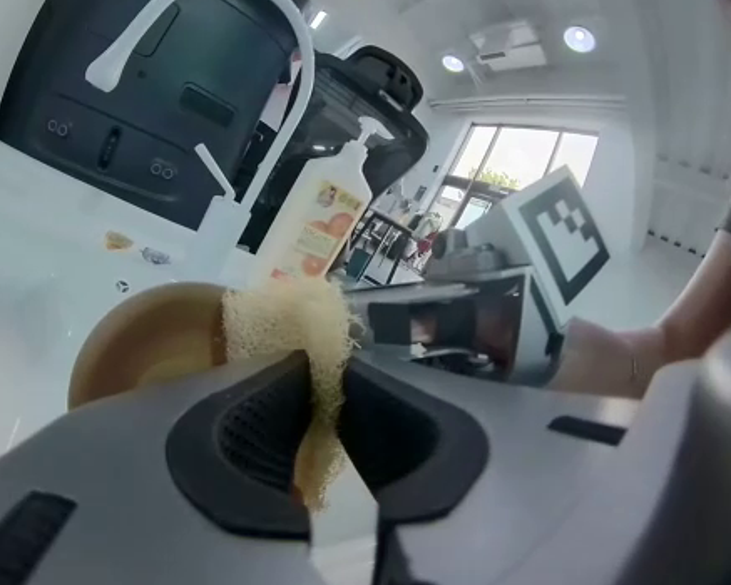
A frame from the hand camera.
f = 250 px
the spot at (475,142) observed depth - 5397 millimetres.
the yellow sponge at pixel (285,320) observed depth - 105 millimetres.
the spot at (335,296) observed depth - 107 millimetres.
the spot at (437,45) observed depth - 4154 millimetres.
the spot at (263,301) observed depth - 109 millimetres.
